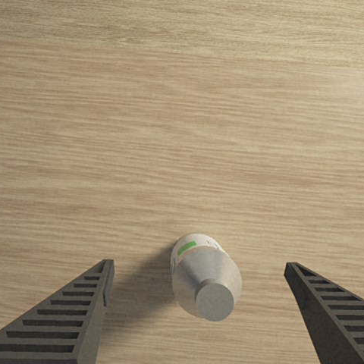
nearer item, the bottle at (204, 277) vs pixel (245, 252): the bottle at (204, 277)
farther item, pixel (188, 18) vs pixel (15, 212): pixel (188, 18)
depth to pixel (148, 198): 38.1 centimetres
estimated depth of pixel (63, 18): 130.3 centimetres
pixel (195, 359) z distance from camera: 38.1 centimetres
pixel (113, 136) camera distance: 37.9 centimetres
